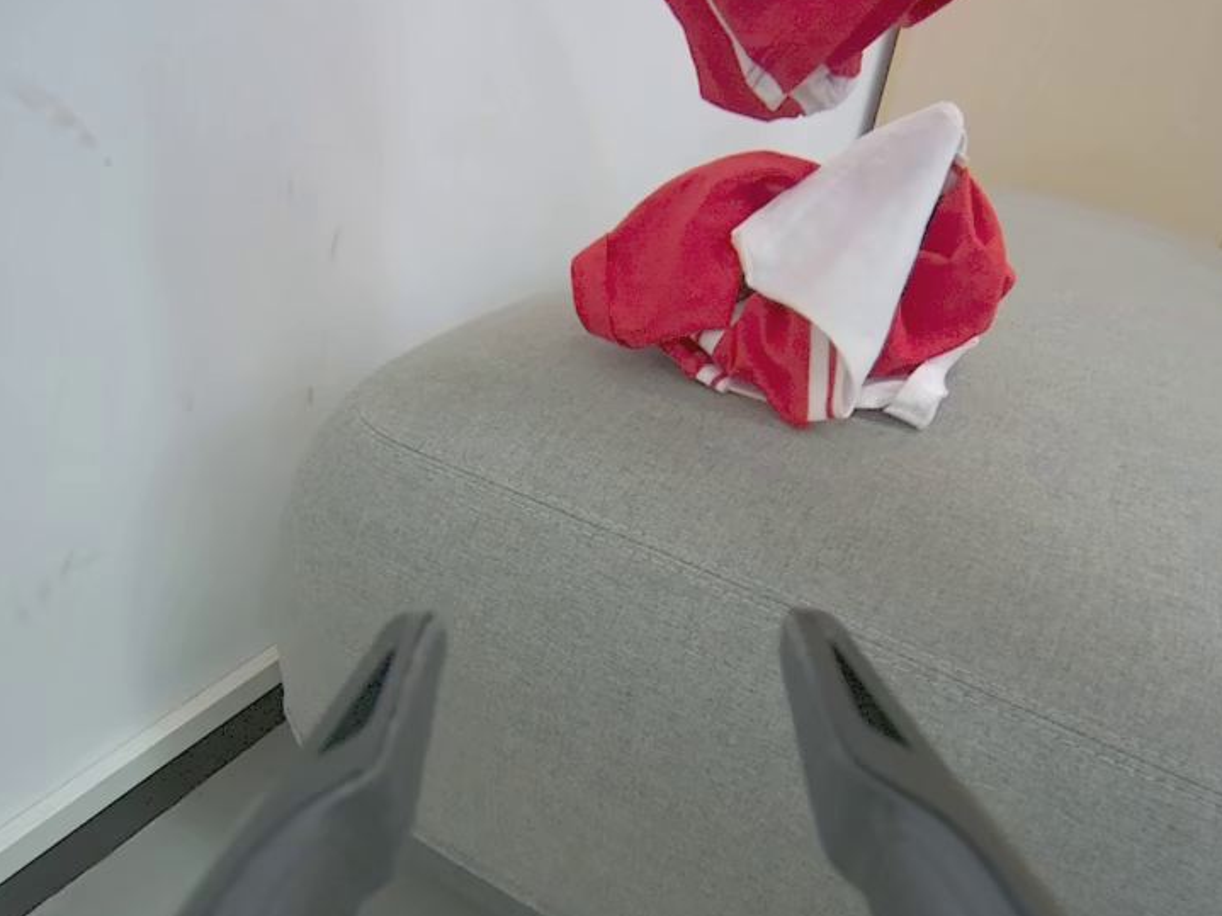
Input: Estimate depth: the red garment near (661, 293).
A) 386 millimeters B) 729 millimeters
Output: A)
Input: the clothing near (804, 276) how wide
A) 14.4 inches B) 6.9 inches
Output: B)
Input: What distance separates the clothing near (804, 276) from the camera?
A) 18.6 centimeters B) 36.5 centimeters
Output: B)
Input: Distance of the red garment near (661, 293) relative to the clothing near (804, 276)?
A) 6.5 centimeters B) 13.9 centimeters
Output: A)
